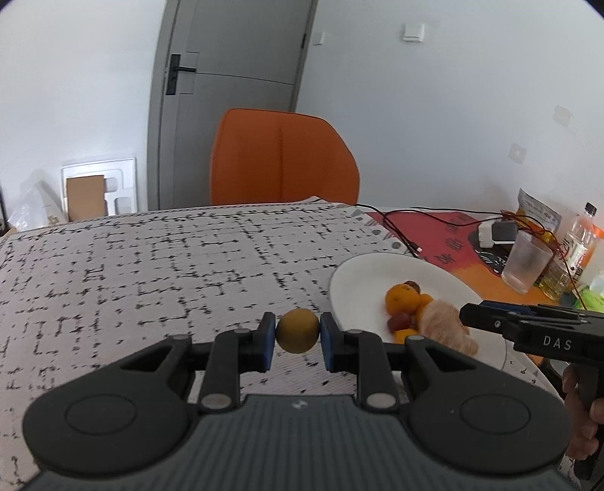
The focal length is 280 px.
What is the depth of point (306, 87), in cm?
149.6
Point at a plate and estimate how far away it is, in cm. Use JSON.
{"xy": [359, 283], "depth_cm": 30.6}
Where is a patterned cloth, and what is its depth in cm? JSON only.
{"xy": [91, 292], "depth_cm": 23.4}
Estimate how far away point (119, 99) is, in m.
1.101
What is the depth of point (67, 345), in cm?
17.3
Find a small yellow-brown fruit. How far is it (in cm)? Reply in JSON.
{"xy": [296, 334], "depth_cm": 13.0}
